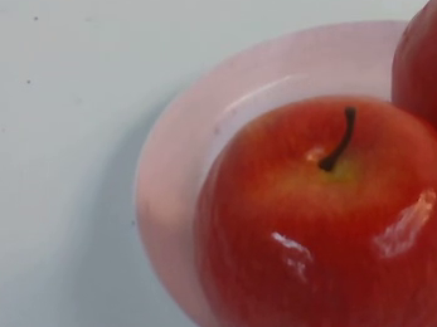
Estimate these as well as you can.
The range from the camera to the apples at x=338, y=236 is 18.5 centimetres.
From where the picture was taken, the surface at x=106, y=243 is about 27.7 centimetres away.
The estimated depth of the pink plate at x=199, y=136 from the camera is 30.1 centimetres.
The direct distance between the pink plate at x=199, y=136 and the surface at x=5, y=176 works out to 7.6 centimetres.
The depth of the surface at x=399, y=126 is 20.7 centimetres.
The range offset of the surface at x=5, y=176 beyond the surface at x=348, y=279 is 12.0 centimetres.
